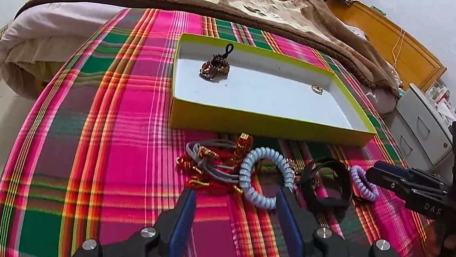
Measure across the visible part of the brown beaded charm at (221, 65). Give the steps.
Physical size ≈ 3.0 cm
Edges: (213, 56), (228, 74)
Apparent size = √((228 - 213)² + (74 - 56)²) = 23 px
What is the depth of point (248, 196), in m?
0.153
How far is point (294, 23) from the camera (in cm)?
101.0
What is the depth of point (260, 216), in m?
0.156
